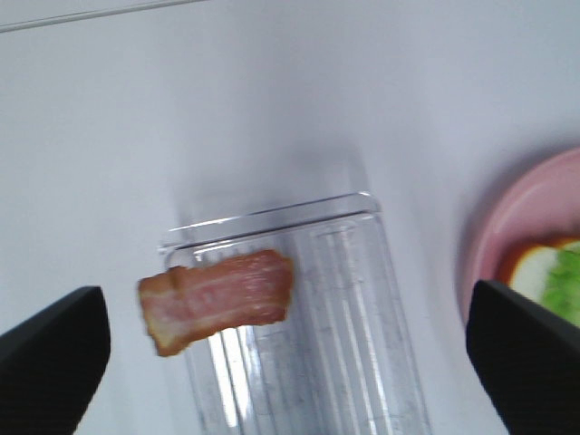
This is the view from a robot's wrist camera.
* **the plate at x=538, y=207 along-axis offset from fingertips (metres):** 0.190
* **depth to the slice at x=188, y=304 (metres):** 0.271
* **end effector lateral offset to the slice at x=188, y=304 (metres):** left by 0.058
